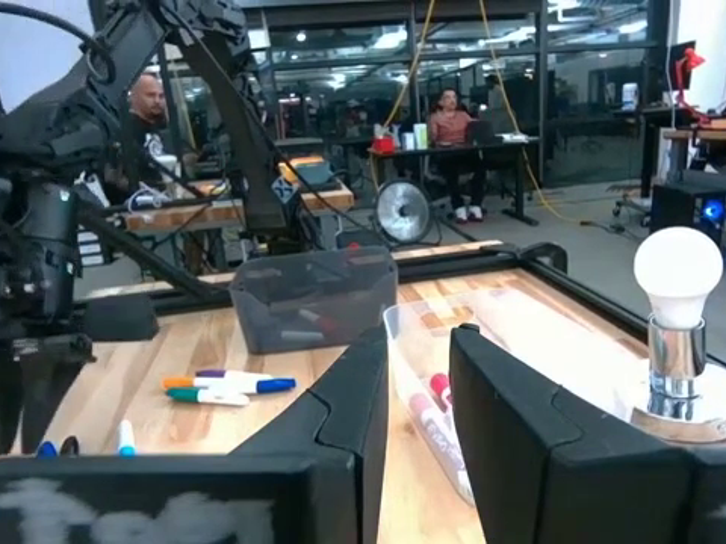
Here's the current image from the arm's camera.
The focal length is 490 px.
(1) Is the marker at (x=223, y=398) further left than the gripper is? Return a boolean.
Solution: true
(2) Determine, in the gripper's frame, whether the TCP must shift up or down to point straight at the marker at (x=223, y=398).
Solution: down
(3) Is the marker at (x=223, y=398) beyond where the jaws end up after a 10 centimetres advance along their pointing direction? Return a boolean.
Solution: true
